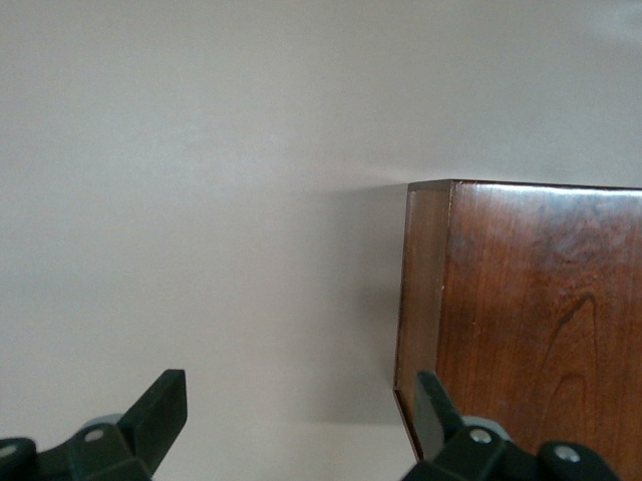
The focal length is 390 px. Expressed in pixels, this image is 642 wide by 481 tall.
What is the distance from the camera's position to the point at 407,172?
1.988 ft

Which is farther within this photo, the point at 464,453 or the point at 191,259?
the point at 191,259

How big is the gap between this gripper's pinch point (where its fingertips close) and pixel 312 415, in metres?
0.546

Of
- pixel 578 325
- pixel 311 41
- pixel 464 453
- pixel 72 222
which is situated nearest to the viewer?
pixel 464 453

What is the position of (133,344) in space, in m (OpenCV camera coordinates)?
(-0.318, 0.166, 0.646)

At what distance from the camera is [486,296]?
41.4cm

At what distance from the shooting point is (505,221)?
1.325ft

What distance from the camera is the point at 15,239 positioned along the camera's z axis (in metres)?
0.623

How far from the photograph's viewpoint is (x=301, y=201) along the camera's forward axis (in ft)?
2.013

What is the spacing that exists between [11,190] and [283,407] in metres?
0.563

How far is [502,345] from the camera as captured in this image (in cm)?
42.1

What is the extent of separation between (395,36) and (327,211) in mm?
283

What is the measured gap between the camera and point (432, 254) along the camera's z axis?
1.490ft

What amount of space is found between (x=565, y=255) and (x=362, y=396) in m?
0.396

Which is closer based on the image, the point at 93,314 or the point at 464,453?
the point at 464,453

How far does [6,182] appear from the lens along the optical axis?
611 mm

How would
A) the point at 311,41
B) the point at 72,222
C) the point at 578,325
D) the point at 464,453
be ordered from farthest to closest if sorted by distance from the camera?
the point at 72,222
the point at 311,41
the point at 578,325
the point at 464,453

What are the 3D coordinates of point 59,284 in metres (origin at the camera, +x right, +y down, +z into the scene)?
(-0.434, 0.065, 0.633)

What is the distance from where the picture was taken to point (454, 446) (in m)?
0.101

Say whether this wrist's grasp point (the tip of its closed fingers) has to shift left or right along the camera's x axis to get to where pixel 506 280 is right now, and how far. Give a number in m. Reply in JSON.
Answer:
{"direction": "right", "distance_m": 0.204}

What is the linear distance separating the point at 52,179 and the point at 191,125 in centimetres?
23.9

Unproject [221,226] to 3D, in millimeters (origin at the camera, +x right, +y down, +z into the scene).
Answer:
(-164, -29, 620)

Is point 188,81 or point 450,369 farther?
point 188,81

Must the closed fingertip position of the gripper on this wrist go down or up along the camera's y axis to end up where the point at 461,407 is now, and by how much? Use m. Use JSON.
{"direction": "down", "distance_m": 0.119}

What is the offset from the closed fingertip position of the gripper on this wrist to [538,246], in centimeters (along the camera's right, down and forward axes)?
(23.6, -6.1, 24.3)

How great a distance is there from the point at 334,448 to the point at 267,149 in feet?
1.688

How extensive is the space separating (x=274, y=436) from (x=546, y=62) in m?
0.744
